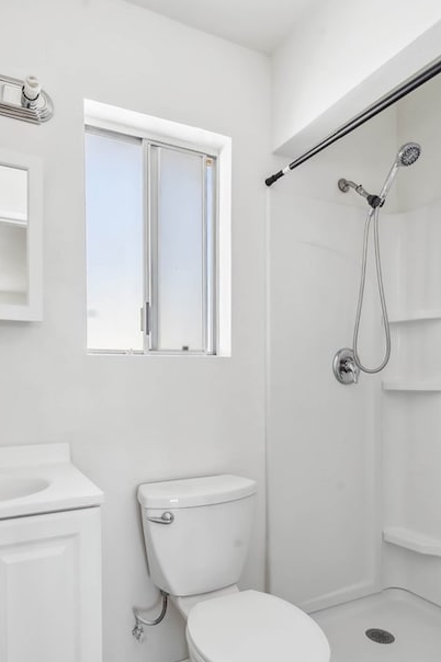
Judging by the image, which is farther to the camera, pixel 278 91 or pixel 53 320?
pixel 278 91

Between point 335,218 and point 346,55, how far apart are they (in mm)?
634

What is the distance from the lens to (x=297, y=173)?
205 centimetres

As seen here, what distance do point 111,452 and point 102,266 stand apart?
0.70m

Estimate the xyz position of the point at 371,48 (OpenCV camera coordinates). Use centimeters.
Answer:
(45, -85, 154)

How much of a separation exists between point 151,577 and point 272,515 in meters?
0.57

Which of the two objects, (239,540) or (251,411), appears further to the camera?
(251,411)

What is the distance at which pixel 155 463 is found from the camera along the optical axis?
5.32 feet

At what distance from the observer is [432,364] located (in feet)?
7.03

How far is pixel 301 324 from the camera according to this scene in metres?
2.00

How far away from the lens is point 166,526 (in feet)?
4.72

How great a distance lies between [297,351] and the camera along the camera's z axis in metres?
1.98

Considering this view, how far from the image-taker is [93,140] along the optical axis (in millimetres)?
1800

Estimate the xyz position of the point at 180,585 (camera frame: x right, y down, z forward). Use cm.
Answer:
(-14, 86, 143)

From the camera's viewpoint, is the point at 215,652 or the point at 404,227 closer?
the point at 215,652

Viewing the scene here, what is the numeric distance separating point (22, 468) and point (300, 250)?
1391mm

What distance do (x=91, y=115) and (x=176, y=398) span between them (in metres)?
1.08

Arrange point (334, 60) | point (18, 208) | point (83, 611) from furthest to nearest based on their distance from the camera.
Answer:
point (334, 60) → point (18, 208) → point (83, 611)

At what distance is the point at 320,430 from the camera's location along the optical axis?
79.2 inches

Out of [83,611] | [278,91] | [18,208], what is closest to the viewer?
[83,611]

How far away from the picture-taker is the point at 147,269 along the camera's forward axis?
6.00ft

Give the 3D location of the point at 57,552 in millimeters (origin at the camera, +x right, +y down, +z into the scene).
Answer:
(-372, 507, 960)

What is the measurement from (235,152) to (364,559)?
1900 mm
